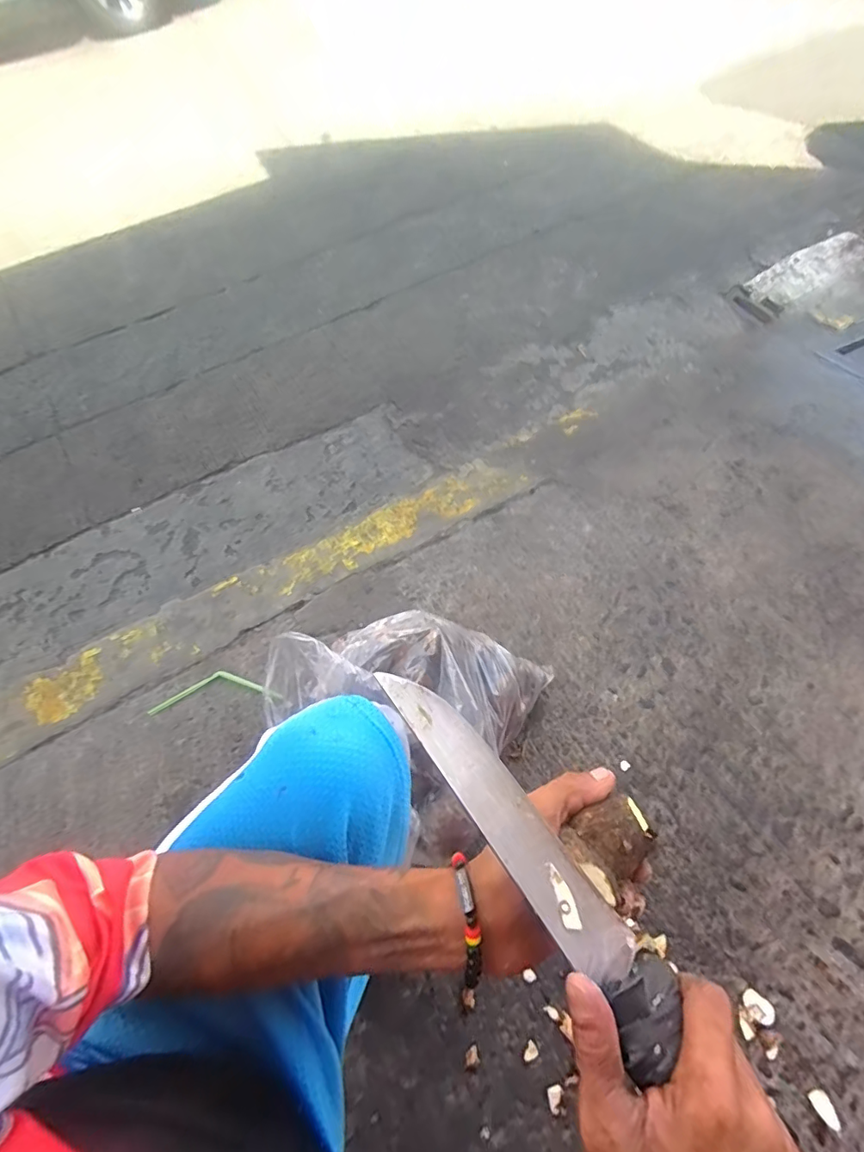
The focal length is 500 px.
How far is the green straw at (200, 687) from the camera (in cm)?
85.4
